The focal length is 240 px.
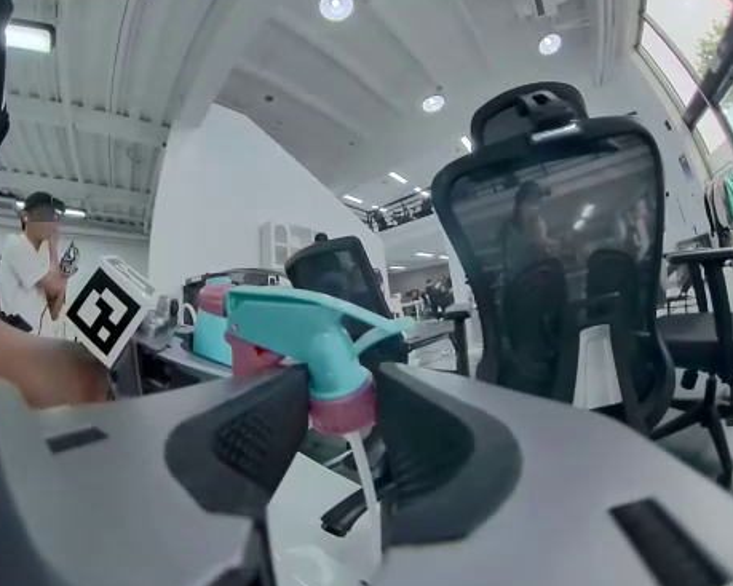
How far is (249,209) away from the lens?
260.1 centimetres

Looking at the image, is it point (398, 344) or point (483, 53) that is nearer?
point (398, 344)

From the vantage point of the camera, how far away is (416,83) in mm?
3708

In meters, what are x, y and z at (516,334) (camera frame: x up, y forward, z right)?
(-0.099, 0.498, 0.327)

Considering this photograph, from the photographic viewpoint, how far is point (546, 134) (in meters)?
0.320

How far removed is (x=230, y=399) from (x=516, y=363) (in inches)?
23.12

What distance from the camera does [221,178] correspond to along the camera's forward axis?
2.277 m

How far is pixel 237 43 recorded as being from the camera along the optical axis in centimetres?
83.4

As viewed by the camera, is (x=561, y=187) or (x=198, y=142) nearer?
(x=561, y=187)

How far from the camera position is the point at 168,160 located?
1.312 metres

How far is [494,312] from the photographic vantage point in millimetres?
500

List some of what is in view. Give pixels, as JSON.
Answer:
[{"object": "dip tube", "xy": [369, 487]}]

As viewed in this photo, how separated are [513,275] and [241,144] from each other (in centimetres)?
338.2

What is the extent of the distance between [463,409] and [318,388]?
0.064 meters

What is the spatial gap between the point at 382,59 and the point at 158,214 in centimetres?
436.6

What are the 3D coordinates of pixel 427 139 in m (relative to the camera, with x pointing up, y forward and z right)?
(3.549, 4.913, 1.516)

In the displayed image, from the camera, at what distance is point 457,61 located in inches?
126.82

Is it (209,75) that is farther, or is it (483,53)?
(483,53)
